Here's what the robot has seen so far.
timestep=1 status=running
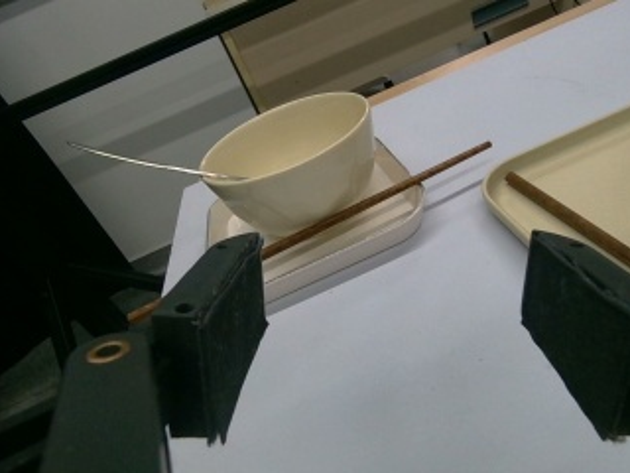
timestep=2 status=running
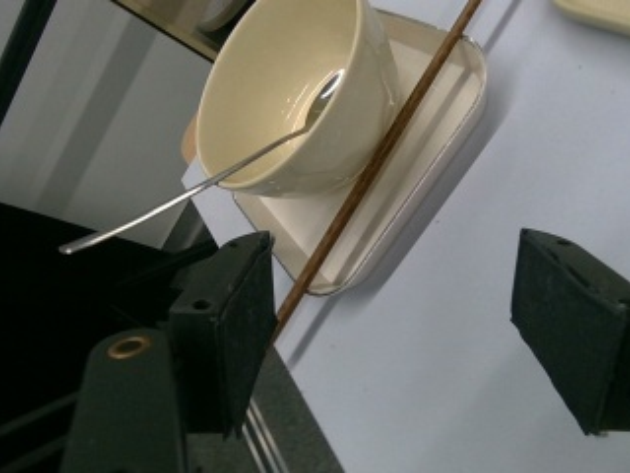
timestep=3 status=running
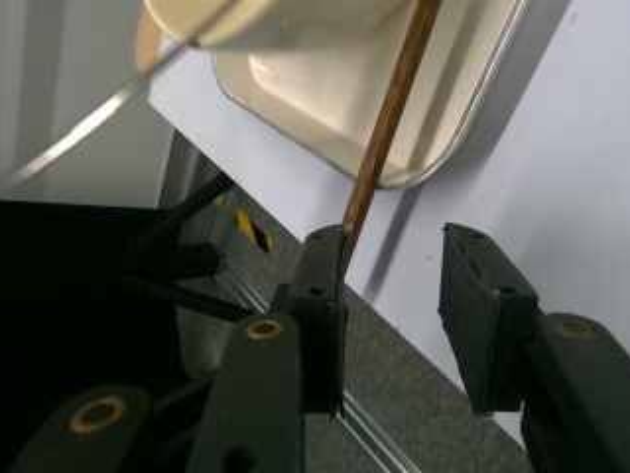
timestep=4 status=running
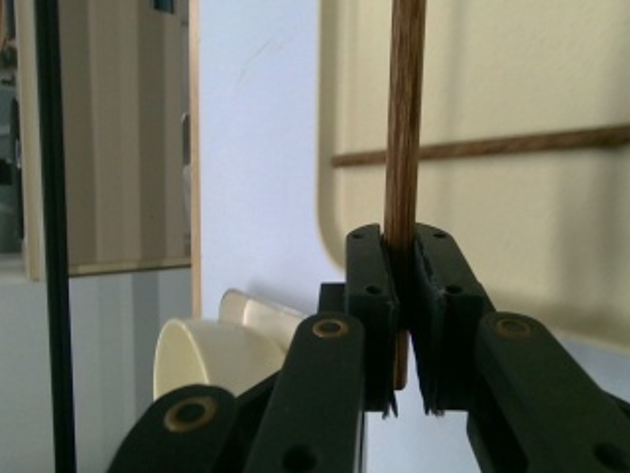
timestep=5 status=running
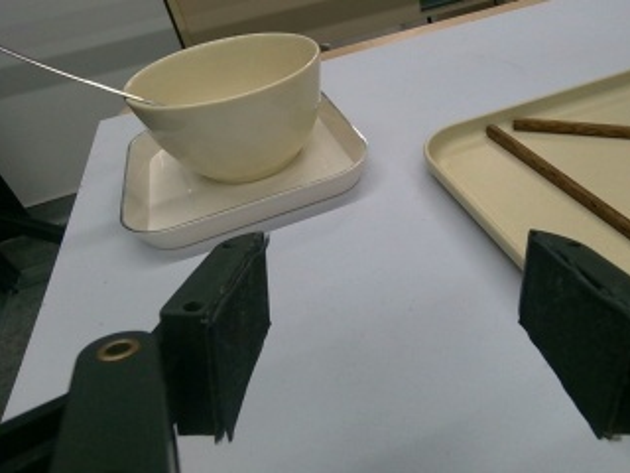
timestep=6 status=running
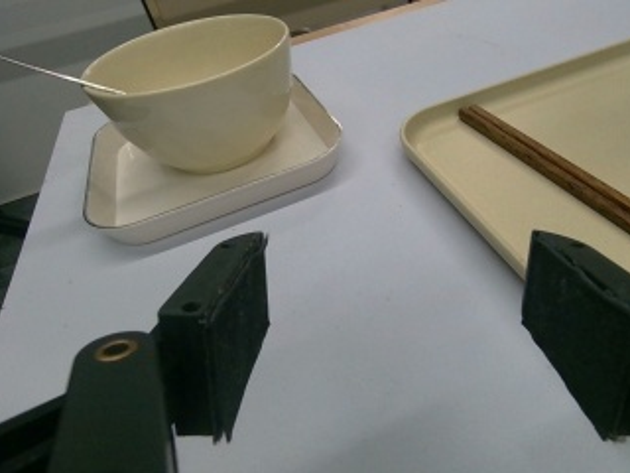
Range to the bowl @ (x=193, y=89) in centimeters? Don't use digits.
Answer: twenty-one centimetres
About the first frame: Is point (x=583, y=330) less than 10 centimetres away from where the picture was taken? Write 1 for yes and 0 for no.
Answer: 1
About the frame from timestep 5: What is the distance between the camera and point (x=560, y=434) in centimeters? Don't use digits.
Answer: thirteen centimetres
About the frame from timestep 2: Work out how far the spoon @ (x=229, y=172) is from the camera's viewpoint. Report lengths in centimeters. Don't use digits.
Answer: twenty-two centimetres
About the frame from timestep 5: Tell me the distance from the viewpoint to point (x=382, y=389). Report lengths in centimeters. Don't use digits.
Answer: sixteen centimetres
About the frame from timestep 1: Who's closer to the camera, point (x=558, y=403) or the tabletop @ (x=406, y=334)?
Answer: point (x=558, y=403)
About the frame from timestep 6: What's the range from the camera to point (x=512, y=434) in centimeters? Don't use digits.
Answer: thirteen centimetres
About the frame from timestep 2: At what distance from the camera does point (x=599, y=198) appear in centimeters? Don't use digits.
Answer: sixteen centimetres
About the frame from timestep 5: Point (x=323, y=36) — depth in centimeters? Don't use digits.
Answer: one hundred forty-five centimetres
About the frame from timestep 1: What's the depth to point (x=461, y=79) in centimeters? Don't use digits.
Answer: forty-three centimetres
